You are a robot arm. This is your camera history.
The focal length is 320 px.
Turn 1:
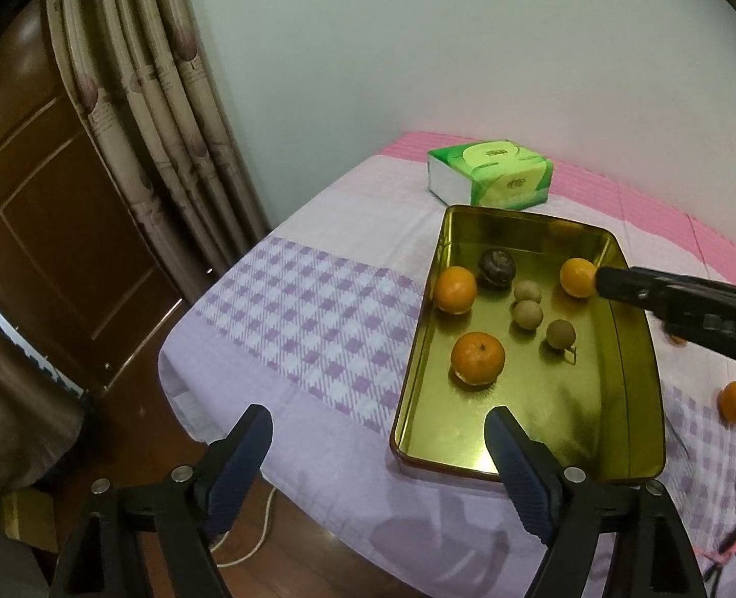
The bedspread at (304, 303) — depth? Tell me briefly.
Estimated at 11.8 inches.
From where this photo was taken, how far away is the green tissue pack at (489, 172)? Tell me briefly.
That's 12.1 inches.
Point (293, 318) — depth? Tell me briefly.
Looks like 11.4 inches.
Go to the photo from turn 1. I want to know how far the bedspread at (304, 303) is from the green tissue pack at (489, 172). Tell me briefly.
Approximately 9.4 inches.
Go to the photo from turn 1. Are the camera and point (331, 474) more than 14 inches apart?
Nope.
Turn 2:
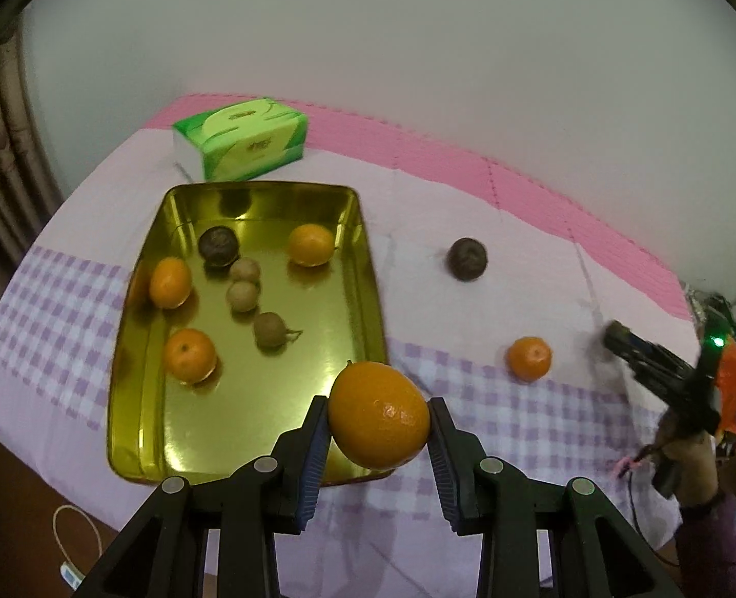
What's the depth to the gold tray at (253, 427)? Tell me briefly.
7.6 inches, roughly.
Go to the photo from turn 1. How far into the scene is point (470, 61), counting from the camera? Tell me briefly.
I'd estimate 16.3 inches.
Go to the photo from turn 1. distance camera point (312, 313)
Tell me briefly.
Its depth is about 11.4 inches.
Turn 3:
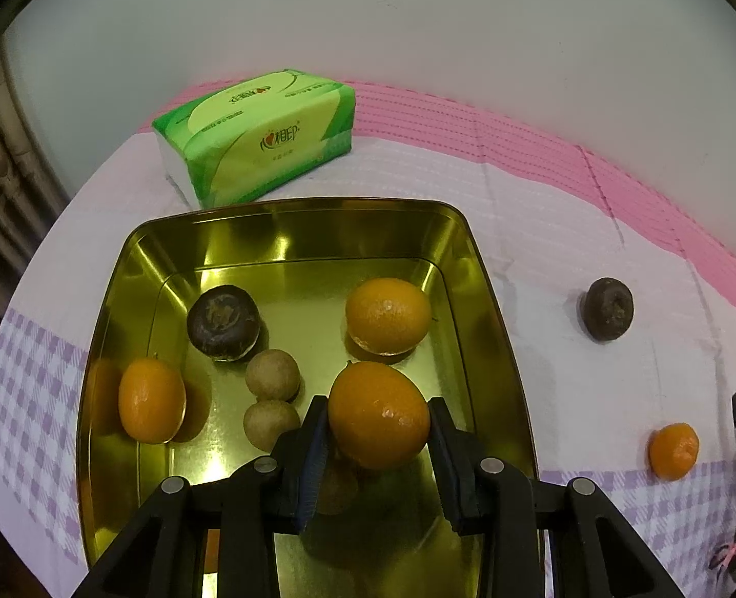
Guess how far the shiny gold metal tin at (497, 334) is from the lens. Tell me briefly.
Depth: 4.7 inches.
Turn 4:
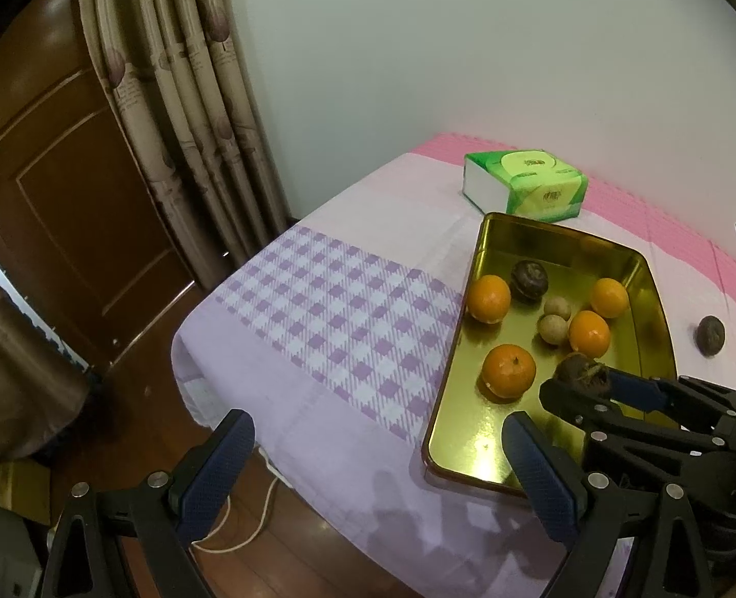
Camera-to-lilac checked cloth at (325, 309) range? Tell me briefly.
11.3 inches or so.
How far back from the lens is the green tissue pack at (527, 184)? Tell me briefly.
Roughly 11.5 inches.
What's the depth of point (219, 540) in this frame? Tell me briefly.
I'd say 21.1 inches.
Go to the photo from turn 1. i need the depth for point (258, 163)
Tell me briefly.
I'd say 37.7 inches.
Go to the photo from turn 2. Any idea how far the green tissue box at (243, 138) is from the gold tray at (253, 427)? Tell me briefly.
Straight line: 10.6 inches.
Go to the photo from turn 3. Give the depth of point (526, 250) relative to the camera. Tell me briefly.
8.1 inches.
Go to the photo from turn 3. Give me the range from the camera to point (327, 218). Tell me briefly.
6.1 inches from the camera.
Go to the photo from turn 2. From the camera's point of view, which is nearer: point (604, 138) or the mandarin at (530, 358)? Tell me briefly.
The mandarin at (530, 358) is nearer the lens.
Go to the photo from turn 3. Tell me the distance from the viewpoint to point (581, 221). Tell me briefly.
Point (581, 221) sits about 9.3 inches away.
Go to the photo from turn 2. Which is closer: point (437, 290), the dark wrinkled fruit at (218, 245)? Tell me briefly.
Should be the dark wrinkled fruit at (218, 245).
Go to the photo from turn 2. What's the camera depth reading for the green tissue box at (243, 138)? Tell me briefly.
I'd say 10.8 inches.
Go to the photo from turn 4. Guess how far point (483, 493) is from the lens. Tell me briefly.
6.5 inches.
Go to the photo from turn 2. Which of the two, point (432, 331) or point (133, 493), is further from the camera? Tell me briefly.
That's point (432, 331).
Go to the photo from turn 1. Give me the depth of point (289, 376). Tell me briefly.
Roughly 9.7 inches.
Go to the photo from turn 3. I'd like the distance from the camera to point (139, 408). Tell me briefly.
Close to 4.1 inches.
